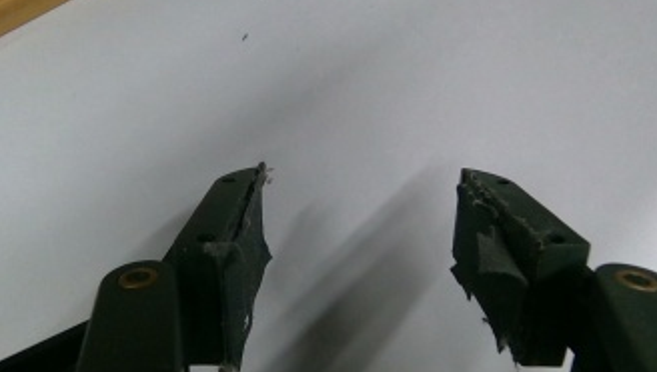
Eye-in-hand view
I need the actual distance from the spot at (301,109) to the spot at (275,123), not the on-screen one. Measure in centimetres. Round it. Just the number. 1
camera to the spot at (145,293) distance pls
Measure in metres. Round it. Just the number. 0.06
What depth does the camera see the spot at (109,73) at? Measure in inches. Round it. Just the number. 5
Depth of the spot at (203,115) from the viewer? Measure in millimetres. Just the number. 134
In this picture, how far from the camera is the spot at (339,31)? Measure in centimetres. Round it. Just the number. 15
